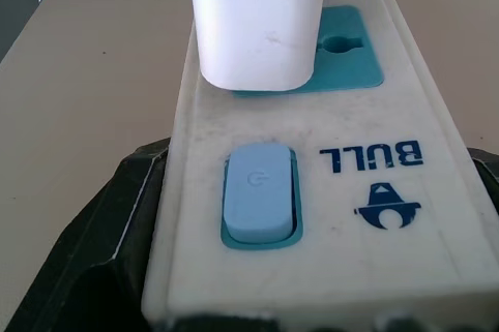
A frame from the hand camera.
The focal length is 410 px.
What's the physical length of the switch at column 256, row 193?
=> Approximately 0.7 inches.
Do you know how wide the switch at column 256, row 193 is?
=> 0.5 inches, roughly.
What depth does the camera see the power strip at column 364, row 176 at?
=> It's about 2.9 inches away.
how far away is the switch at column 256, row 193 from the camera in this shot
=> Maybe 2.7 inches.
